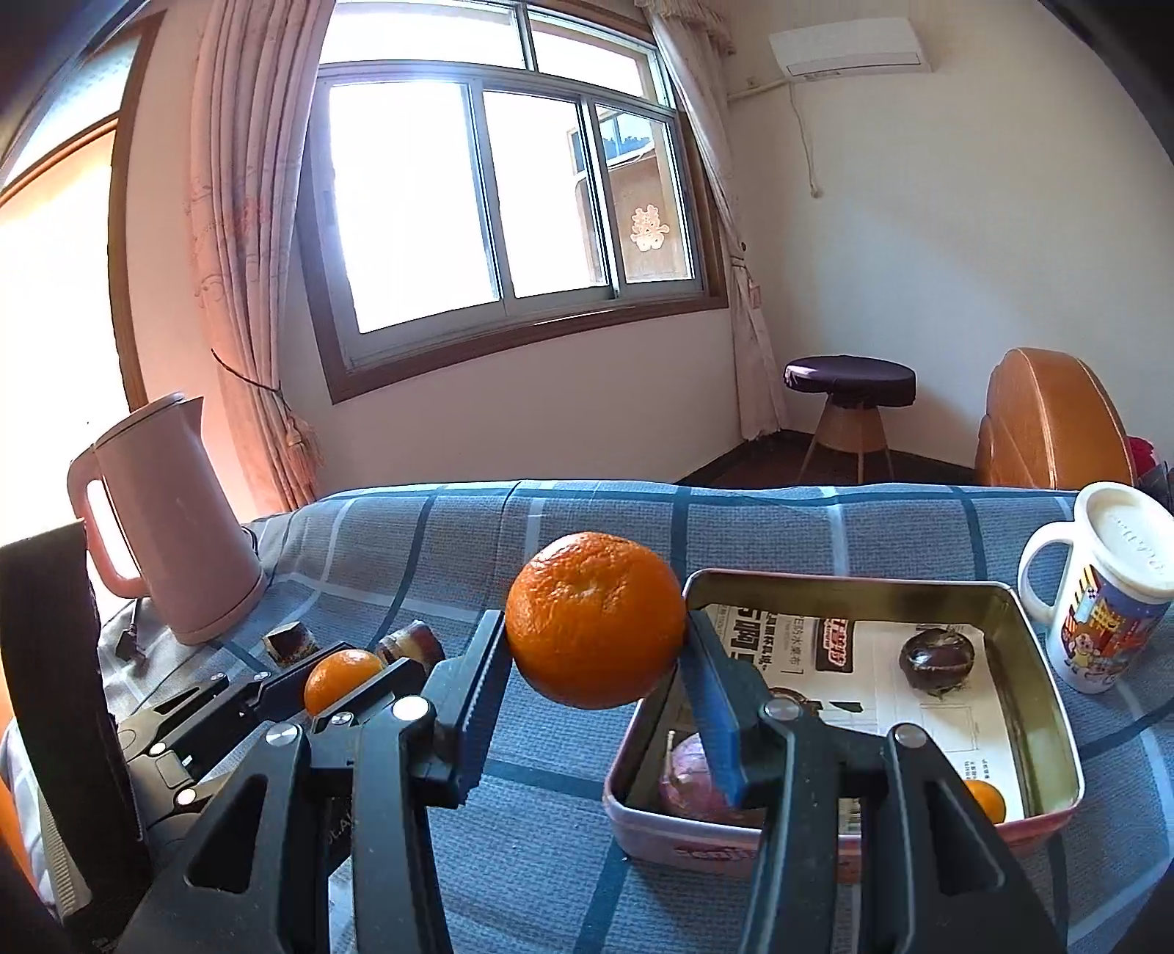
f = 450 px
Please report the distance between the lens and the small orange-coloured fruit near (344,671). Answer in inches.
Roughly 5.8 in from the viewpoint.
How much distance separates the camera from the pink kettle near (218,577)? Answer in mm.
Close to 324 mm.
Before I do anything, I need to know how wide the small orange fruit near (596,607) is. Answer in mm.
It measures about 44 mm.
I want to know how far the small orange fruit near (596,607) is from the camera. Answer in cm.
Looks like 9.9 cm.
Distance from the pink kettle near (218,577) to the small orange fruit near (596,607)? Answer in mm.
433 mm
